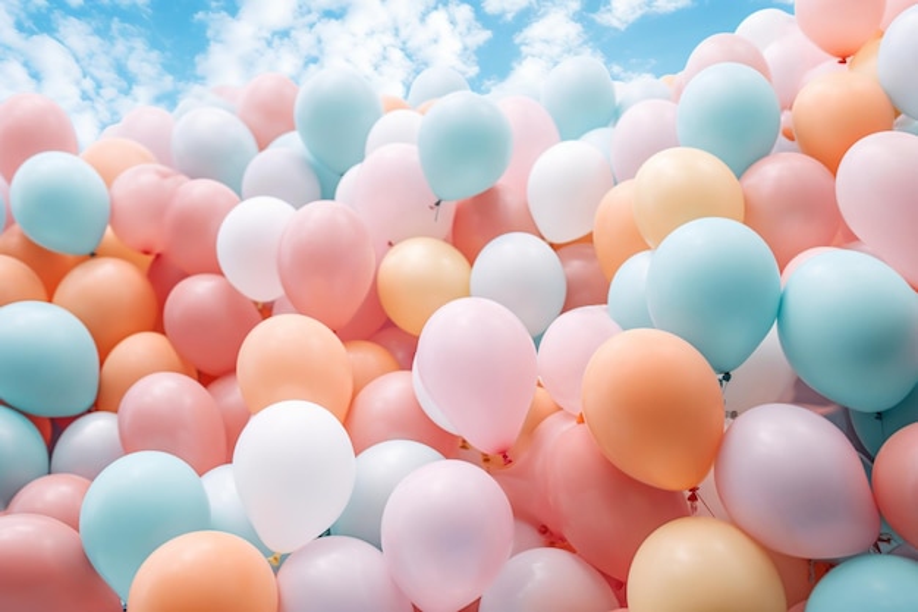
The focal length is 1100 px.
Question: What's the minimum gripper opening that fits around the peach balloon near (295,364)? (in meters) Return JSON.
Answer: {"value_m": 0.26}

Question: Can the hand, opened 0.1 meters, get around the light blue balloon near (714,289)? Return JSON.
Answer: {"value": false}

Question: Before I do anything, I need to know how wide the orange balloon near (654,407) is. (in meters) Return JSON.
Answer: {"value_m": 0.25}

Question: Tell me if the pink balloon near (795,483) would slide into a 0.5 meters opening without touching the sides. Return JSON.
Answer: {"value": true}

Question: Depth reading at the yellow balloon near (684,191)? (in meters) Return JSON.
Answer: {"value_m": 2.38}

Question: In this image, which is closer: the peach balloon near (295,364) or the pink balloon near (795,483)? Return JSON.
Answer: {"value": "pink balloon"}

